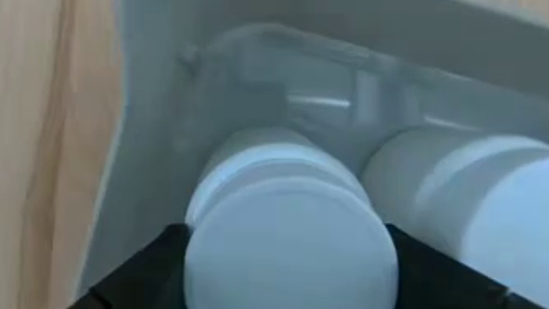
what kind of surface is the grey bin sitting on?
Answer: a light wood surface
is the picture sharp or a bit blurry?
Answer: it's fairly soft and blurry, with little fine detail.
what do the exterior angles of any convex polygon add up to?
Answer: they always add up to 360 degrees, taking one at each corner.
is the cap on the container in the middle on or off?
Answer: on, it looks shut
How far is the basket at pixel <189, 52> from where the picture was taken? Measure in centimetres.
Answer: 14.6 cm
